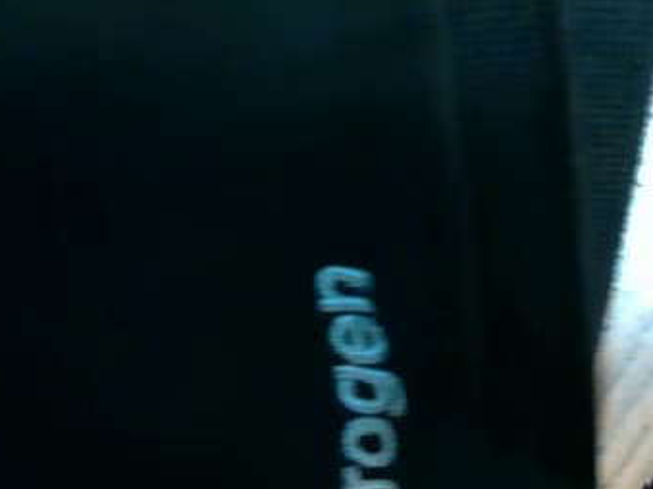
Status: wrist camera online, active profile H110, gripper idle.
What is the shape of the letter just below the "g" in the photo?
A round ring

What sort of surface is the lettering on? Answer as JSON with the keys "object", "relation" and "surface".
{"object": "lettering", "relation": "on", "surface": "dark, nearly black surface"}

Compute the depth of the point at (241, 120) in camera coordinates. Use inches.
2.9

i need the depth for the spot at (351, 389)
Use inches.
3.1

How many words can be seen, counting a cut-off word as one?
There is one word, partly cut off.

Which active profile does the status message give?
H110

